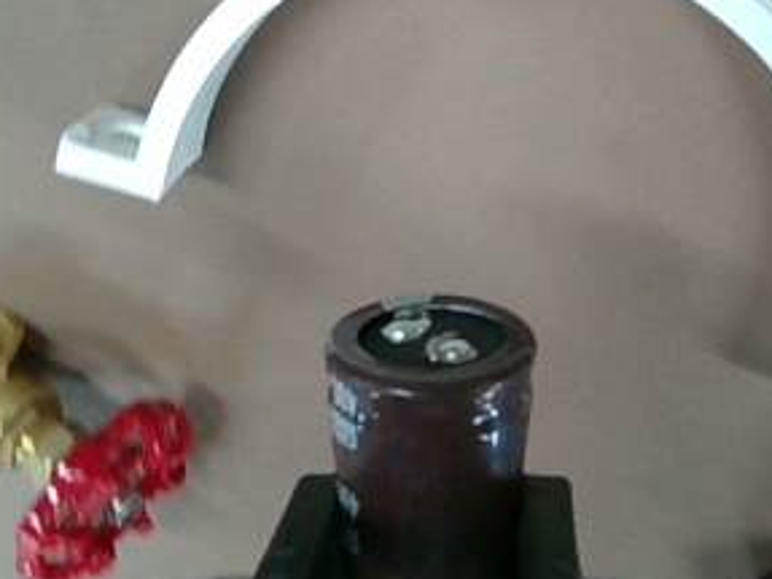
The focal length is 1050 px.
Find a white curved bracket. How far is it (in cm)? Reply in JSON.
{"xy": [130, 152], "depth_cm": 22.9}
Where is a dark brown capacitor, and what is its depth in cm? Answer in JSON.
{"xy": [429, 370], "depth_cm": 14.3}
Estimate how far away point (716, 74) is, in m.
0.224
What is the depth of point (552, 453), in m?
0.267
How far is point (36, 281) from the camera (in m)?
0.272
